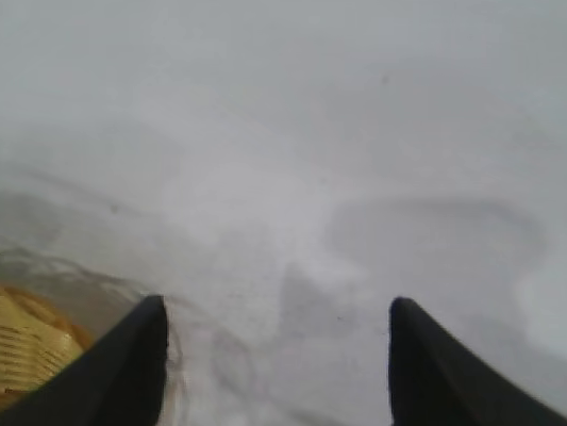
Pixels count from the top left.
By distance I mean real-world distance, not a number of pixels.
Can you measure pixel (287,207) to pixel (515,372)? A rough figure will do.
11 cm

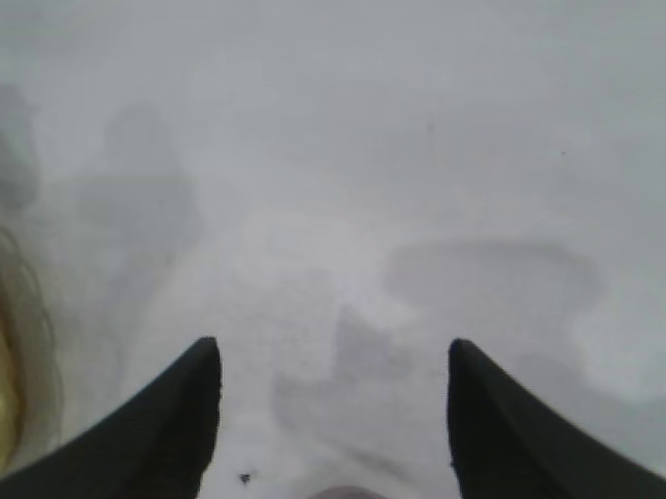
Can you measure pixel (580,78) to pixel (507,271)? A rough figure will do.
9 cm

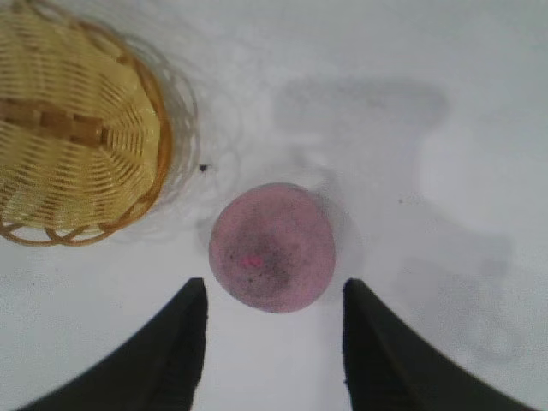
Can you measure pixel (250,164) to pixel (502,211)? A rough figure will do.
13 cm

